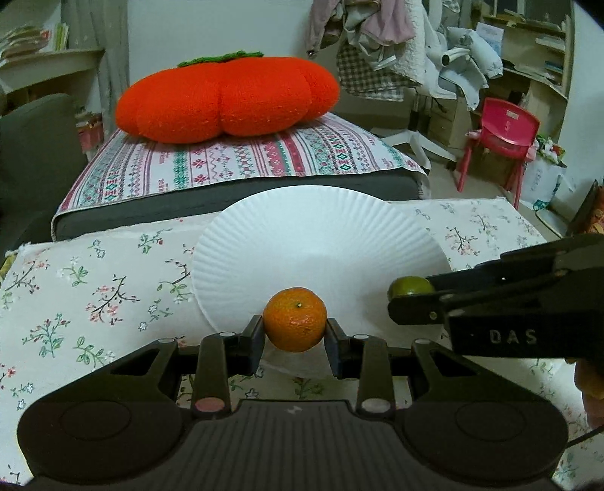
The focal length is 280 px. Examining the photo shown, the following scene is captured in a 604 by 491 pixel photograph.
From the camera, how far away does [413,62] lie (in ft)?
2.69

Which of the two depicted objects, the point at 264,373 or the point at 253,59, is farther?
the point at 253,59

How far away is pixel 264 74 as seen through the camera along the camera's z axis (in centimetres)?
31.2

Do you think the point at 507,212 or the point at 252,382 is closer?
the point at 252,382

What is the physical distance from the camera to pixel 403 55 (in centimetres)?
81.2

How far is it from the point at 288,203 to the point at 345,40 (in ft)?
3.55

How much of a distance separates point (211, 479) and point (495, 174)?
6.125 feet

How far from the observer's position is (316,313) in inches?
5.84

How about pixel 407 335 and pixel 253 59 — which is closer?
pixel 407 335

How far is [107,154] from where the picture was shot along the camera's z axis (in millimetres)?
367

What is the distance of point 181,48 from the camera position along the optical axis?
127.5 centimetres

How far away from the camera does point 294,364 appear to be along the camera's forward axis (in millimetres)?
155

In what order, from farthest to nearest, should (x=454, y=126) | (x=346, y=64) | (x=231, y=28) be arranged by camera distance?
(x=454, y=126), (x=231, y=28), (x=346, y=64)

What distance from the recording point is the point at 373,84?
100.8 cm

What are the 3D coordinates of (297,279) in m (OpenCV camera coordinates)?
(0.003, 0.019, 0.252)

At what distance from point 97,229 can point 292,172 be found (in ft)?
0.85

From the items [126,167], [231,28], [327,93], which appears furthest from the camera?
[231,28]

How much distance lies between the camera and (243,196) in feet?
1.11

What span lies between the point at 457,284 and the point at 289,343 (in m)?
0.12

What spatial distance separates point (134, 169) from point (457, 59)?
52.47 inches

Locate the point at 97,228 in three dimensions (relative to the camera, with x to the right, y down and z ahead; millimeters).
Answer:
(-240, -37, 284)

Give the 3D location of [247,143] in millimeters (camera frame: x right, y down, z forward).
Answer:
(-64, -160, 365)

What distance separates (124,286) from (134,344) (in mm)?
69
